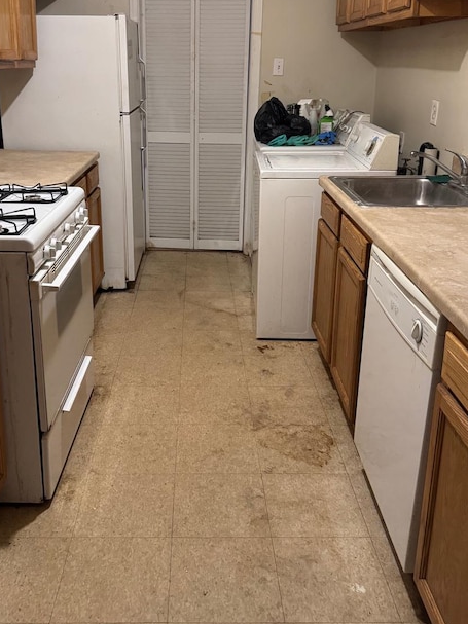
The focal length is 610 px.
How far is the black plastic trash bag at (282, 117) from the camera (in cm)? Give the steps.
Opposite edges: (253, 125), (310, 125)
Physical size ≈ 35.6 cm
Size in the image = 310 - 253 = 57 px
Depth = focal length × physical size / size in the image = 610 × 35.6 / 57 = 381.0 cm
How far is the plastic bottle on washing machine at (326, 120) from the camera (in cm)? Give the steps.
Opposite edges: (327, 103), (326, 133)
Physical size ≈ 18.5 cm
Size in the image = √((327 - 326)² + (133 - 103)²) = 30 px
Depth = focal length × physical size / size in the image = 610 × 18.5 / 30 = 376.2 cm
